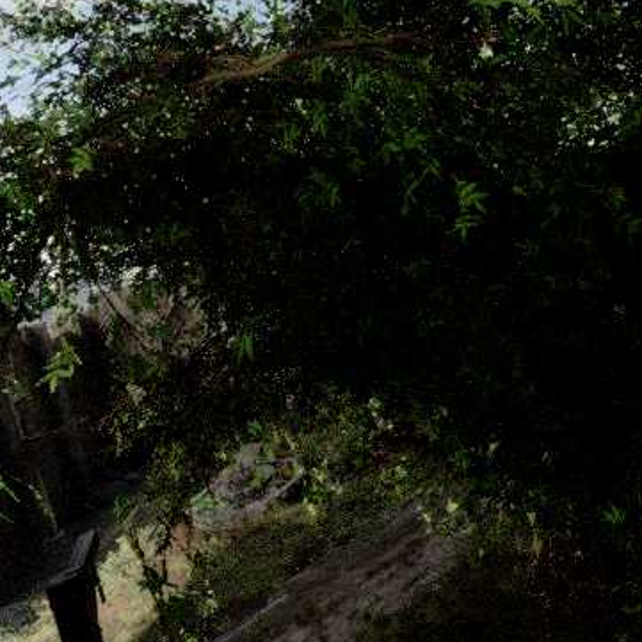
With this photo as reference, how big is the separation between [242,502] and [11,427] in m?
10.6

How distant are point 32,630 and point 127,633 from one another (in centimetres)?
377

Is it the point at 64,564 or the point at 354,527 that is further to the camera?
the point at 64,564

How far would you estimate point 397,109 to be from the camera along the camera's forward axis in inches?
87.1

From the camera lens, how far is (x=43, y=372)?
30034 mm

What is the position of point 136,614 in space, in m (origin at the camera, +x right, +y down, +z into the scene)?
(-4.48, 7.31, 17.28)

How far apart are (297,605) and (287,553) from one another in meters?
2.40

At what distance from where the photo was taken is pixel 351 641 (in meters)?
13.0

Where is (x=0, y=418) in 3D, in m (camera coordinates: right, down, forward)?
(-11.90, 3.36, 25.21)

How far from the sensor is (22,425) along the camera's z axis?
27483 millimetres

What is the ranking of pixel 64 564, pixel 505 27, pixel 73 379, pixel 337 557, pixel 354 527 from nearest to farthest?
pixel 505 27
pixel 337 557
pixel 354 527
pixel 64 564
pixel 73 379

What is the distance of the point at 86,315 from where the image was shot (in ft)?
116

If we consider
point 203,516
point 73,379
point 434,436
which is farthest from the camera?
point 73,379

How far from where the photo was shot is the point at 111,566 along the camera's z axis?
1971 centimetres

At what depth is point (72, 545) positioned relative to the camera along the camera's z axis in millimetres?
25379

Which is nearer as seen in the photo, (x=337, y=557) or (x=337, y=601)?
(x=337, y=601)

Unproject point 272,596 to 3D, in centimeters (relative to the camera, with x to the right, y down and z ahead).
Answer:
(-94, 655, 1576)

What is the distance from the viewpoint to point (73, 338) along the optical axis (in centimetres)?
3470

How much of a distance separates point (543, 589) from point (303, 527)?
27.0 ft

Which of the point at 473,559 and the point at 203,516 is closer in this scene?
the point at 473,559

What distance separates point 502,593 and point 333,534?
5946mm

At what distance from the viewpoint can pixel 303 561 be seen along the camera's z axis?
1682 cm

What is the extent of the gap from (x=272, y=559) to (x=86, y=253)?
16.9 meters
